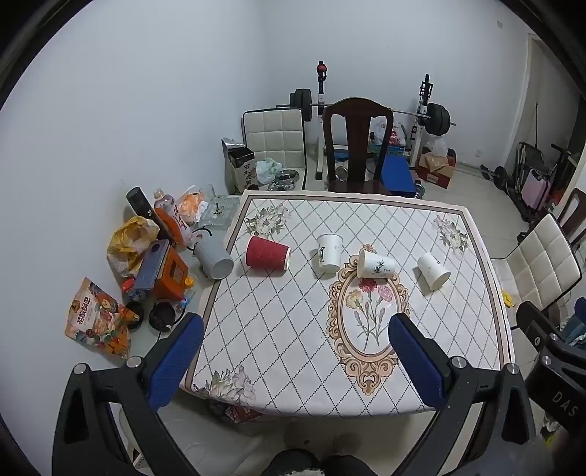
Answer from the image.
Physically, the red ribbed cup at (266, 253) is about 0.111 metres in length.
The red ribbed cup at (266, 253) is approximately 0.078 metres in width.
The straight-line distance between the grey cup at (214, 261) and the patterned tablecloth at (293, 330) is 0.269 metres.
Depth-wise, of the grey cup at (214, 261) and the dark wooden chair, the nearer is the grey cup.
